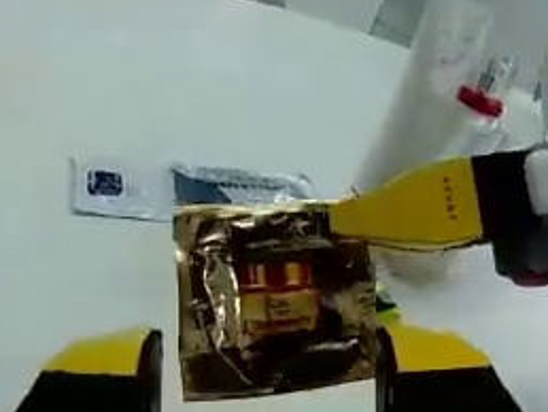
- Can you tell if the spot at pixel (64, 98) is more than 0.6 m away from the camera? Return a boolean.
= false
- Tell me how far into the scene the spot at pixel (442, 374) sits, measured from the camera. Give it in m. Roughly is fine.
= 0.09
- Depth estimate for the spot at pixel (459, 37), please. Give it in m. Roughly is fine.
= 0.25
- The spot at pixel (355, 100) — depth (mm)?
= 610
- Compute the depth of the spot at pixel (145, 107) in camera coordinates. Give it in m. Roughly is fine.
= 0.38
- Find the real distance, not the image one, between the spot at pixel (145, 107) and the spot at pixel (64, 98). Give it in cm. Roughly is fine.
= 7
